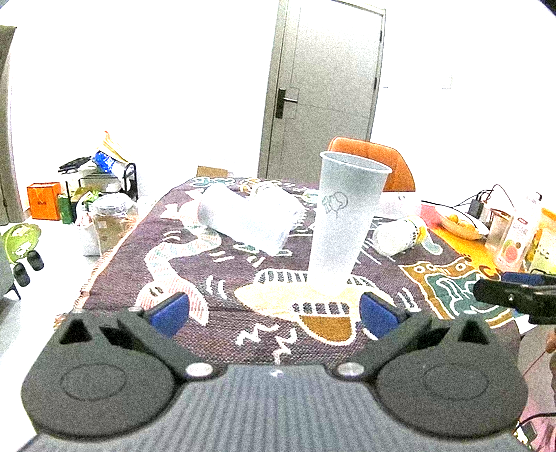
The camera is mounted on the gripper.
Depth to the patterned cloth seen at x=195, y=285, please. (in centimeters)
Around 31.8 cm.
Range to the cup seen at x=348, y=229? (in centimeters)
Looks like 28.8 cm.
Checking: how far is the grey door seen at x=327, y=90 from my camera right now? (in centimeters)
Depth: 172.3 cm.
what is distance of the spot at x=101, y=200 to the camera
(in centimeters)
The depth is 126.5 cm.
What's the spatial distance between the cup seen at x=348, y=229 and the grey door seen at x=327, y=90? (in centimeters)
roughly 181.5 cm
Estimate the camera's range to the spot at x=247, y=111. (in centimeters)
Roughly 174.6 cm.
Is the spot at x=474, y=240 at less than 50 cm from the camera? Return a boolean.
False
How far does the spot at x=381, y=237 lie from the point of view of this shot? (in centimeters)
About 44.7 cm from the camera.
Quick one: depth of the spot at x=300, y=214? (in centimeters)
Maybe 49.3 cm.
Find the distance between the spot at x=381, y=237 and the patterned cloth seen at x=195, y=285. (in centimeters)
That's roughly 33.0 cm.
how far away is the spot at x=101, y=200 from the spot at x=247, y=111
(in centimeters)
Looks like 117.6 cm.
